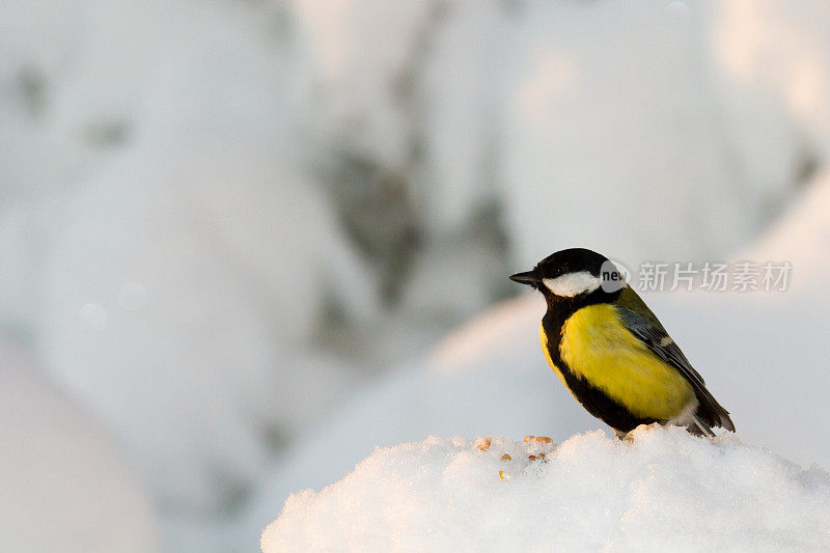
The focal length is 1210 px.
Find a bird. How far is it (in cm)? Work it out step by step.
Position in the image: (615, 348)
Edge pixels: (538, 263), (698, 435)
Span in pixels = √((698 - 538)² + (435 - 263)²) = 235 px
Physical span ≈ 11.3 cm
Distance = focal length · physical span / span in pixels = 1210 · 11.3 / 235 = 58.2 cm
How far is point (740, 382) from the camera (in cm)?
84.1
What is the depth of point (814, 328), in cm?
84.8
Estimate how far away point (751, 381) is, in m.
0.838
